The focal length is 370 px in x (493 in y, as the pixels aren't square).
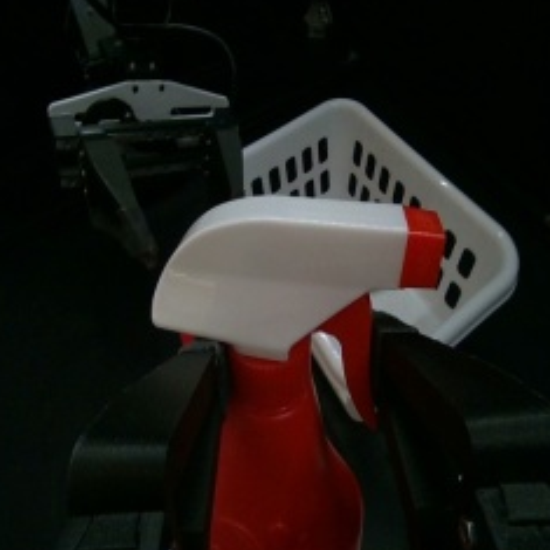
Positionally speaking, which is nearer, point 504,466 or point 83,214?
point 504,466

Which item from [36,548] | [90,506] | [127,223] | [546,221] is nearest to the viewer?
[90,506]

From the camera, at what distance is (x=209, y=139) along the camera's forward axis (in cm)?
31.2

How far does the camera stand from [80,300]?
49.8 cm

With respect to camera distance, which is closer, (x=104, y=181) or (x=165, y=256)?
(x=104, y=181)

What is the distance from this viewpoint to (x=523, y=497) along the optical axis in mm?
70

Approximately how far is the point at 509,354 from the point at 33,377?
0.553 meters

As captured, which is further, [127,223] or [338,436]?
[338,436]

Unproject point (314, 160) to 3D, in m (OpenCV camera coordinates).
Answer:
(0.053, -0.115, 0.496)

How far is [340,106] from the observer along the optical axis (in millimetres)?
466

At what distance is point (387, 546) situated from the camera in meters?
0.315

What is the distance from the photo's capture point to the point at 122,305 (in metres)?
0.487

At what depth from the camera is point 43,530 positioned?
34.8cm

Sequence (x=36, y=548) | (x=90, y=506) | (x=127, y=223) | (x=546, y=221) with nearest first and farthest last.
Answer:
1. (x=90, y=506)
2. (x=127, y=223)
3. (x=36, y=548)
4. (x=546, y=221)

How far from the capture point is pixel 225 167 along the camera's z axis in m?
0.297

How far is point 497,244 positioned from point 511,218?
211 mm

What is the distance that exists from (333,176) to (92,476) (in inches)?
19.04

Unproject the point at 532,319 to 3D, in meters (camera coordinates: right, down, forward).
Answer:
(0.302, 0.039, 0.424)

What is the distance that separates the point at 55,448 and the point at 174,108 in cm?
29.8

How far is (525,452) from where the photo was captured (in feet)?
0.232

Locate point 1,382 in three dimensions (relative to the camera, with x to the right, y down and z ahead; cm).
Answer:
(-33.0, 9.7, 43.9)

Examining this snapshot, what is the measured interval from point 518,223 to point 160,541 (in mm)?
569
